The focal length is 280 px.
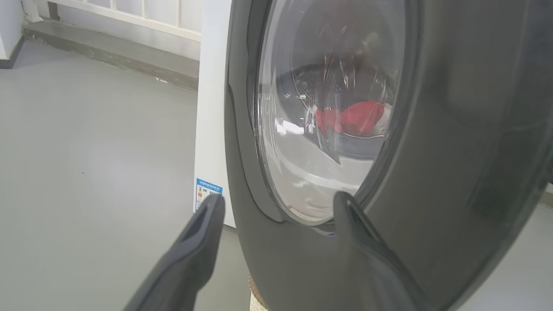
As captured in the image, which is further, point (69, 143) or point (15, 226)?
point (69, 143)

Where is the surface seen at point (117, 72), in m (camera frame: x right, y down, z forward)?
(-0.741, -0.386, 1.285)

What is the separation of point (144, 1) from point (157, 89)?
363mm

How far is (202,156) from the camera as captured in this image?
1.914 ft

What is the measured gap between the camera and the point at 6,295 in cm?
46.9

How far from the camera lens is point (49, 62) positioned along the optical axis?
1242mm

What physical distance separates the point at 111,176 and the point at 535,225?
143.6 centimetres

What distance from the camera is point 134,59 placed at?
4.049 feet

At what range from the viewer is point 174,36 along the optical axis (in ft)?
4.152

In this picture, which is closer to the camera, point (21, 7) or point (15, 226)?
point (15, 226)

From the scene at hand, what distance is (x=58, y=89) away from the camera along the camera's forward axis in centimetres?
109.3

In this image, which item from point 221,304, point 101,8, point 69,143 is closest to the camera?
point 221,304

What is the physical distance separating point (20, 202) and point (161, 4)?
896mm

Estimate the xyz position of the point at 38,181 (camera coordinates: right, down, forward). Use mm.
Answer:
(-615, 67, 705)

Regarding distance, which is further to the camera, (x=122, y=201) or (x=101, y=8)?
(x=101, y=8)

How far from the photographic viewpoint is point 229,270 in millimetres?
600

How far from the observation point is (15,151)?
77.7 centimetres

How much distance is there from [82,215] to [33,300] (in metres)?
0.211

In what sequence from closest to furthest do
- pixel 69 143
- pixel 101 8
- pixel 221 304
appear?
pixel 221 304 → pixel 69 143 → pixel 101 8

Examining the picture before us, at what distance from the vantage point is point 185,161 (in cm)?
88.0

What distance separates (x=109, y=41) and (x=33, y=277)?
1170mm

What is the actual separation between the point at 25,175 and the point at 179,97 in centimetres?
63.2

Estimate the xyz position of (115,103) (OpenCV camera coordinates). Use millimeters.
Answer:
(-630, -202, 1081)
